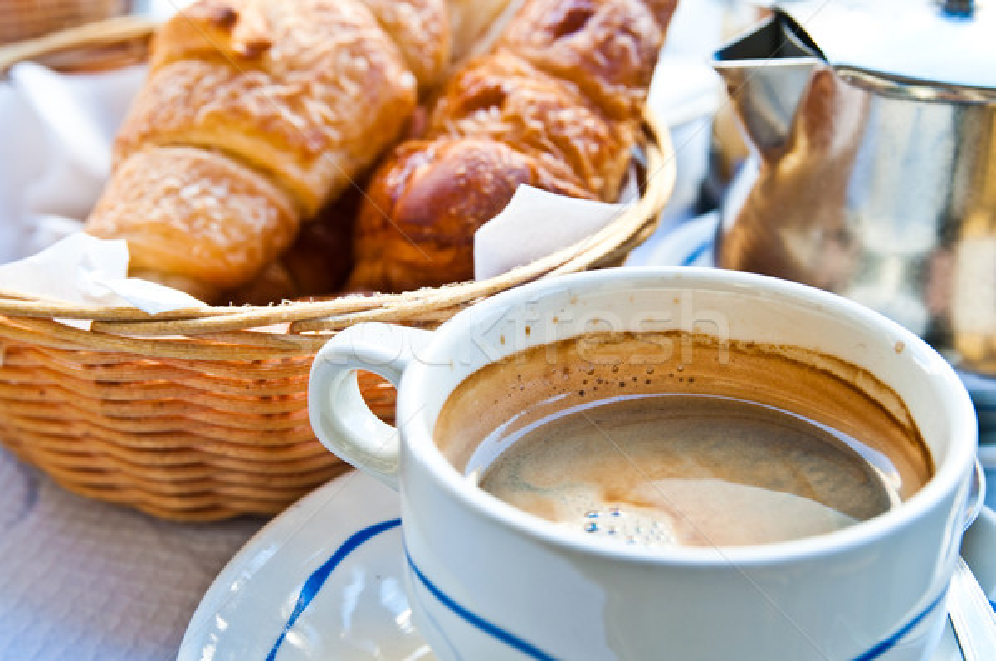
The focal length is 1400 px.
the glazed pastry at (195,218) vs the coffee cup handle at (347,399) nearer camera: coffee cup handle
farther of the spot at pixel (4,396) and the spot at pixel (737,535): spot at pixel (4,396)
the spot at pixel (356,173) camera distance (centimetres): 38.4
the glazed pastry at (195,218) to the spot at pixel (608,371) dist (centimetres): 13.1
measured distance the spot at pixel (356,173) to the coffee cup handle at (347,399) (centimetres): 13.9
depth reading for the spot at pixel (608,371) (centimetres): 27.8
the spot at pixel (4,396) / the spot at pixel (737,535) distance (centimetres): 17.3
